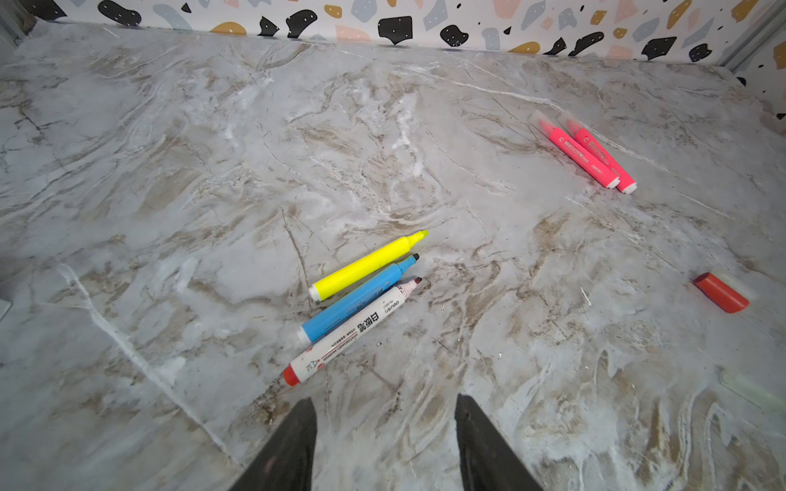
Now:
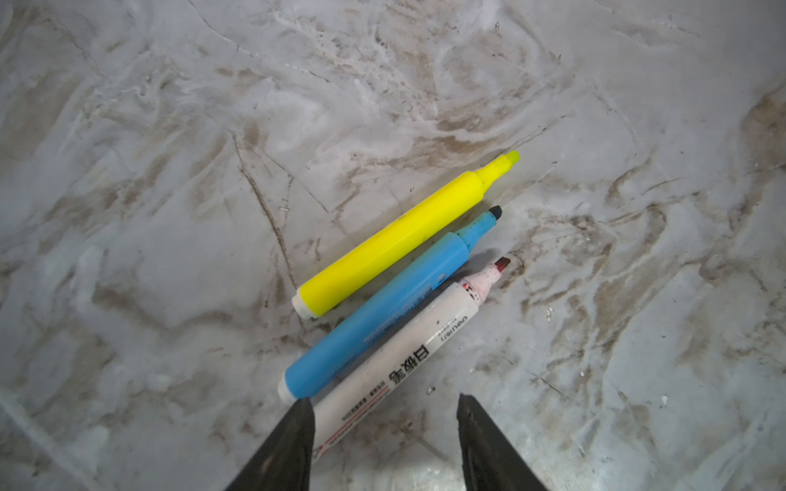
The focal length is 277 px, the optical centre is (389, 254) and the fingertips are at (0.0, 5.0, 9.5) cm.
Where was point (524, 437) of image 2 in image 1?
[428, 371]
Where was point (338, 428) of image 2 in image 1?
[327, 351]
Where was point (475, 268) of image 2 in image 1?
[405, 280]
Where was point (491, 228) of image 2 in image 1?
[414, 264]
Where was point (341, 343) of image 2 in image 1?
[333, 311]
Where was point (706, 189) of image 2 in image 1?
[518, 256]
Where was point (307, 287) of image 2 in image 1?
[318, 282]
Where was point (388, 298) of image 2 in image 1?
[358, 293]
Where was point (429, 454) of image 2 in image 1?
[376, 379]
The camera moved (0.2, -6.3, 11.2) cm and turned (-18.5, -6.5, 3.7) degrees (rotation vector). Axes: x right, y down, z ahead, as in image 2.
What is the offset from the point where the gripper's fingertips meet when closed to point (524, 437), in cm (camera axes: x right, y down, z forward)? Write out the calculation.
Match in image 1: (428, 371)
Lens distortion: small
With the camera's turn undone = (428, 371) rotated by (18.5, 6.5, -3.7) degrees = (461, 273)
Shift in y = 273 − 437 = -164 px
Pixels from centre = 273 − 254 = 19 px
Depth = (focal length × move down − pixels from centre × move ahead) ÷ shift = (277 × (-6.3) − 19 × 11.2) ÷ (-164) = (-1745.1 − 212.8) ÷ (-164) = -1957.9 ÷ (-164) = 11.9 cm
Right of the camera ≈ 5.9 cm
Down from the camera ≈ 7.3 cm
Offset = (right, down, depth) − fingertips = (5.9, 7.3, 11.9) − (0.0, 5.0, 9.5) = (5.9, 2.3, 2.4) cm
Would closing now pinch that exact spot? no
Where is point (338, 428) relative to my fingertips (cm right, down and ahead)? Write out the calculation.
Match in image 1: (327, 351)
Lens distortion: small
With the camera's turn undone = (327, 351) rotated by (18.5, 6.5, -3.7) degrees = (365, 260)
Shift in y = 260 − 428 = -168 px
Pixels from centre = 260 − 254 = 6 px
Depth = (focal length × move down − pixels from centre × move ahead) ÷ shift = (277 × (-6.3) − 6 × 11.2) ÷ (-168) = (-1745.1 − 67.2) ÷ (-168) = -1812.3 ÷ (-168) = 10.8 cm
Right of the camera ≈ -2.0 cm
Down from the camera ≈ 6.3 cm
Offset = (right, down, depth) − fingertips = (-2.0, 6.3, 10.8) − (0.0, 5.0, 9.5) = (-2.0, 1.3, 1.3) cm
Would closing now pinch that exact spot? maybe
